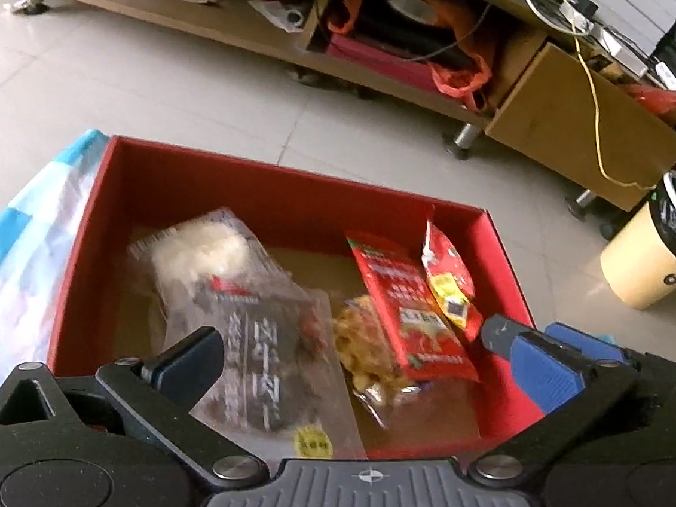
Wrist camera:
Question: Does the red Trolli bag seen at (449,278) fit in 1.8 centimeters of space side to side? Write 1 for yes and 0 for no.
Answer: 0

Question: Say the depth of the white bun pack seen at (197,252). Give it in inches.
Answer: roughly 9.3 inches

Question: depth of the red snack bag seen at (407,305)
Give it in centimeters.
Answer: roughly 29.4 centimeters

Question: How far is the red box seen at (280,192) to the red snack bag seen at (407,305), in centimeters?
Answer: roughly 11.4 centimeters

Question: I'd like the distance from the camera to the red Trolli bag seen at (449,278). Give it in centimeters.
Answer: roughly 30.6 centimeters

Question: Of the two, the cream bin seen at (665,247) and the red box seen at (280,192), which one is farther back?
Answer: the cream bin

